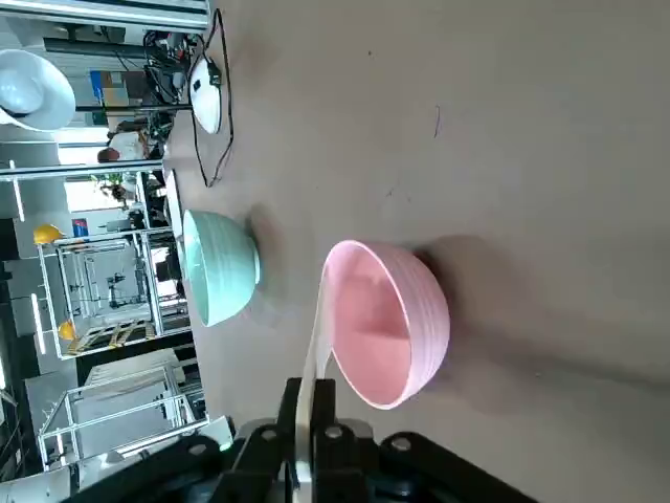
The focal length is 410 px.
The surface at 226,389 sits 122 centimeters from the camera.
The distance between the camera and the surface at 400,477 comes out to 10 centimeters.
The real-world distance between the surface at 577,347 and the surface at 551,393 is approximately 3 centimeters.
In camera coordinates, the surface at 644,316 has a depth of 18 centimeters.
The estimated depth of the surface at 488,46 from the camera is 22 centimeters.
When the surface at 515,401 and the surface at 577,347 are compared by camera distance, the farther is the surface at 515,401.
In camera coordinates, the surface at 551,393 has a depth of 22 centimeters.
